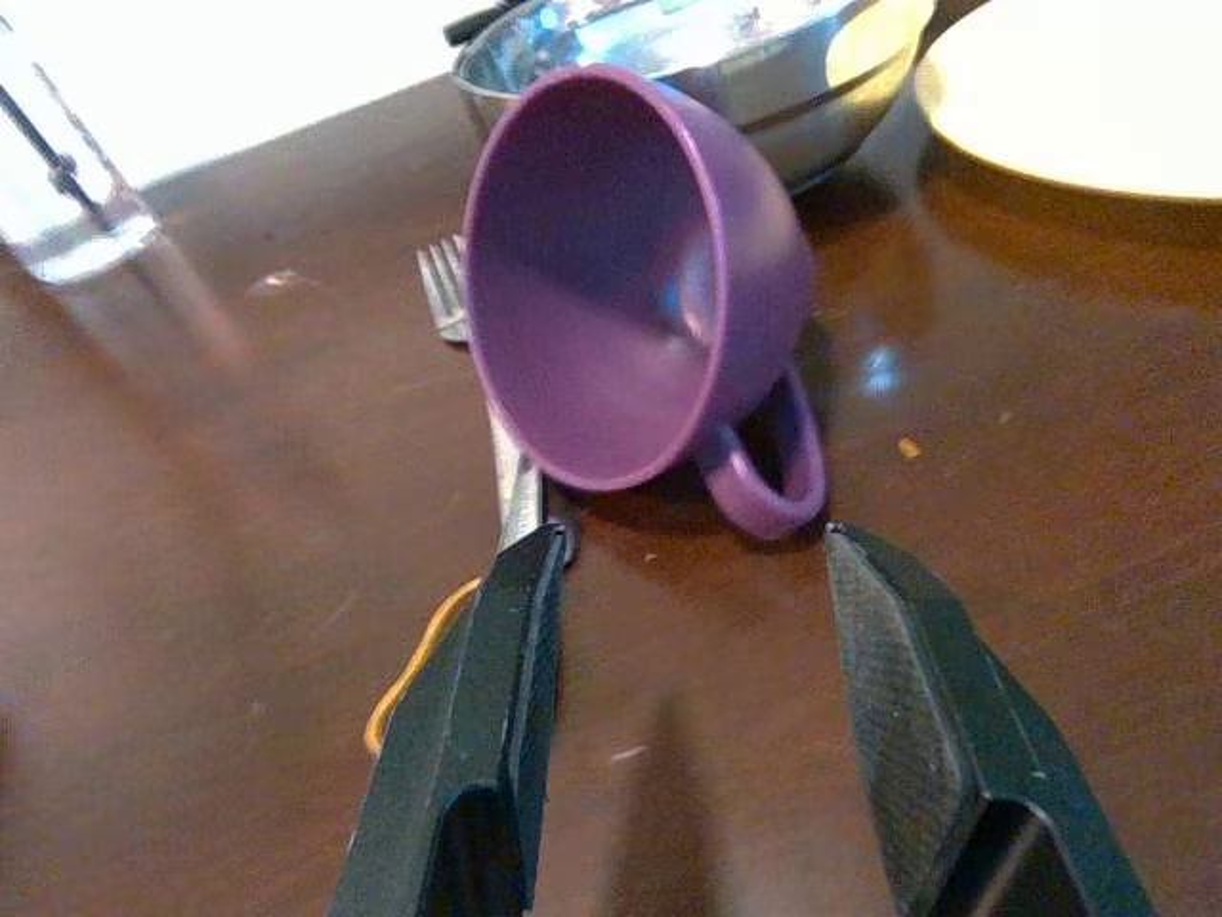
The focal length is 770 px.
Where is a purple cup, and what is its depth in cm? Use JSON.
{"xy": [642, 266], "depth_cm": 22.8}
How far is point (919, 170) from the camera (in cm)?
29.5
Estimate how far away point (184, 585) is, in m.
0.243
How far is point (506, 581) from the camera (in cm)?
9.0
